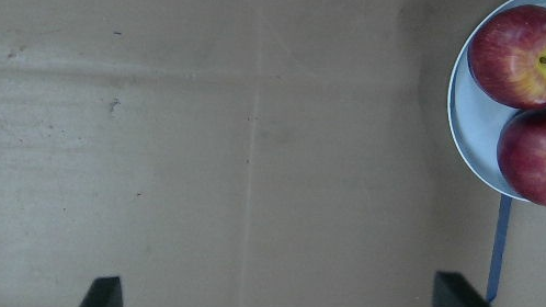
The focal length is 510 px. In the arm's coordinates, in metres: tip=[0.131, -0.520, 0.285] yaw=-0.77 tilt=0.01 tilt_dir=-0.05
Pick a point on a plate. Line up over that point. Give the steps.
Plate: pixel (479, 118)
Where the gripper would land: (249, 142)
Gap right in the image ≈ 0.201 m
Gap up in the image ≈ 0.017 m
Image right, in the arm's axes = (cos(yaw), sin(yaw)) = (cos(-0.77), sin(-0.77)) = (0.718, -0.696)
Image up, in the arm's axes = (-sin(yaw), cos(yaw)) = (0.696, 0.718)
Move = gap right × image right + gap up × image up = 0.201 × (0.718, -0.696) + 0.017 × (0.696, 0.718) = (0.156, -0.128) m
Target = tip + move = (0.131, -0.520) + (0.156, -0.128) = (0.287, -0.648) m
Distance to move = √(0.156² + (-0.128)²) = 0.202 m
Already lined up (within 0.02 m)? 0.202 ≥ 0.02, so no
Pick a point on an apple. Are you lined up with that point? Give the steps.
Apple: pixel (527, 53)
Where the gripper would land: (249, 142)
Gap right in the image ≈ 0.203 m
Gap up in the image ≈ 0.073 m
Image right, in the arm's axes = (cos(yaw), sin(yaw)) = (cos(-0.77), sin(-0.77)) = (0.718, -0.696)
Image up, in the arm's axes = (-sin(yaw), cos(yaw)) = (0.696, 0.718)
Move = gap right × image right + gap up × image up = 0.203 × (0.718, -0.696) + 0.073 × (0.696, 0.718) = (0.197, -0.089) m
Target = tip + move = (0.131, -0.520) + (0.197, -0.089) = (0.328, -0.609) m
Distance to move = √(0.197² + (-0.089)²) = 0.216 m
Lined up (within 0.02 m)? 0.216 ≥ 0.02, so no
